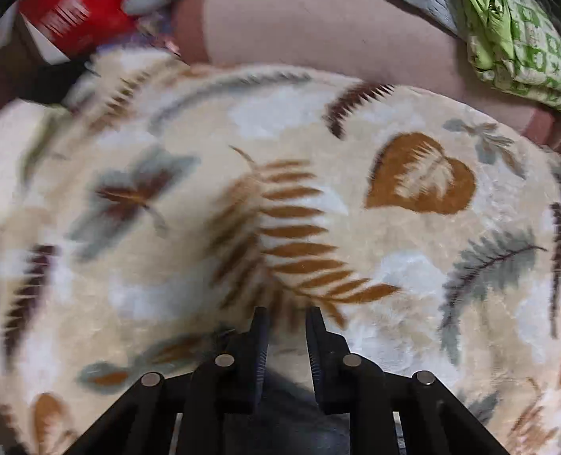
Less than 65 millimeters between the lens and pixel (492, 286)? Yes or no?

no

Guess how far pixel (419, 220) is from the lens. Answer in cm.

It's about 19.2 centimeters away.

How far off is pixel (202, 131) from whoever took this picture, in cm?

25.2 centimeters from the camera.

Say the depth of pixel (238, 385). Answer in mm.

I'd estimate 67 millimeters.

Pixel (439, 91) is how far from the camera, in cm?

About 30.0 centimeters from the camera.

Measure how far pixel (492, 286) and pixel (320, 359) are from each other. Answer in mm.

~205 millimeters

